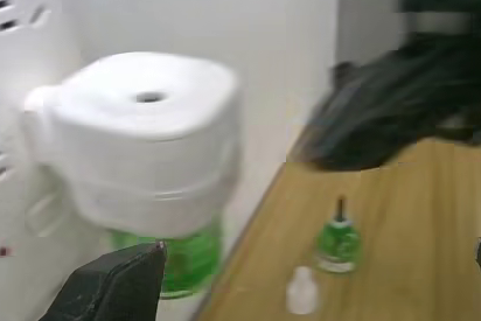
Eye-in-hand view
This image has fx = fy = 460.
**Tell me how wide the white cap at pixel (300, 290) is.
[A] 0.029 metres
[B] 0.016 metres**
A

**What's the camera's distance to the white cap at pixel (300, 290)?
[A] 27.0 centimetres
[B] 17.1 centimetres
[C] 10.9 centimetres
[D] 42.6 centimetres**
D

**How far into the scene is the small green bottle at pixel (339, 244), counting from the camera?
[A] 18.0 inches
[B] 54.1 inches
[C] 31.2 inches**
A

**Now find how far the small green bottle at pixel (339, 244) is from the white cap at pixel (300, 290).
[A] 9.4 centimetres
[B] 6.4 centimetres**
B

